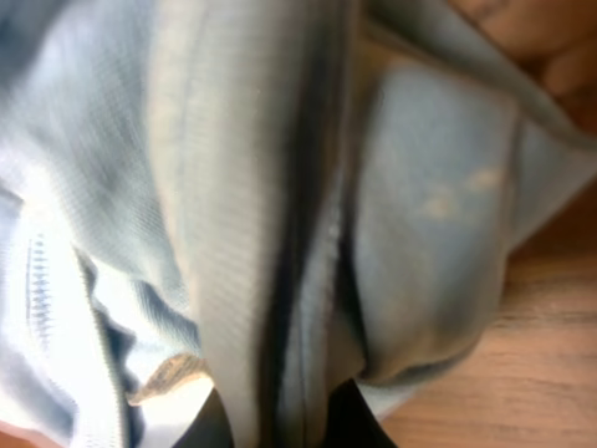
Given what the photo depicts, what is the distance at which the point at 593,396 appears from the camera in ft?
0.282

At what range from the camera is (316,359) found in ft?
0.248

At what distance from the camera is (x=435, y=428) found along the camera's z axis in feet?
0.342

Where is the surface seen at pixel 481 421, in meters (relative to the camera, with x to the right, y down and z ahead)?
(0.044, 0.047, 0.098)

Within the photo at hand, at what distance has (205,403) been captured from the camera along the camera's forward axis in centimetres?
6.5

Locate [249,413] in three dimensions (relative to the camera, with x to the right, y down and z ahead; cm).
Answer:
(-0.8, 3.1, 6.5)

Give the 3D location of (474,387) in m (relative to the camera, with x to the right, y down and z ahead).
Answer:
(0.041, 0.038, 0.095)

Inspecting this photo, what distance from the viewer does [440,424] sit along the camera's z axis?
4.07 inches

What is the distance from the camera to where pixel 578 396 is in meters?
0.088

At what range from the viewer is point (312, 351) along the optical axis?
0.076 meters

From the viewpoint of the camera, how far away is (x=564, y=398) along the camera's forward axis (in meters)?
0.089

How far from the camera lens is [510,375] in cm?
9.1
